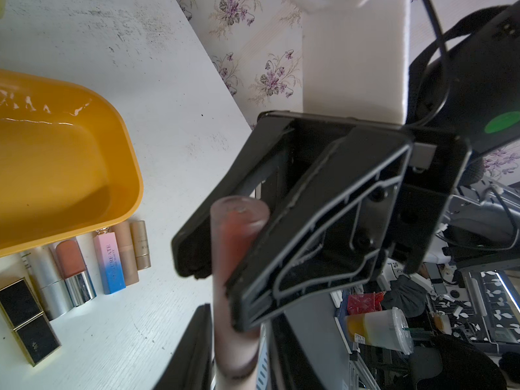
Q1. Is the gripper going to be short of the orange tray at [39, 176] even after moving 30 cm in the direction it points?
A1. No

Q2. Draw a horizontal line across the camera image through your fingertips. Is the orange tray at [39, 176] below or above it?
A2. Above

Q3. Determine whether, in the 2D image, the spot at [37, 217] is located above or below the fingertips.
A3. Above

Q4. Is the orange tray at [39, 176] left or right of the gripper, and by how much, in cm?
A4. Left: 24.5 cm

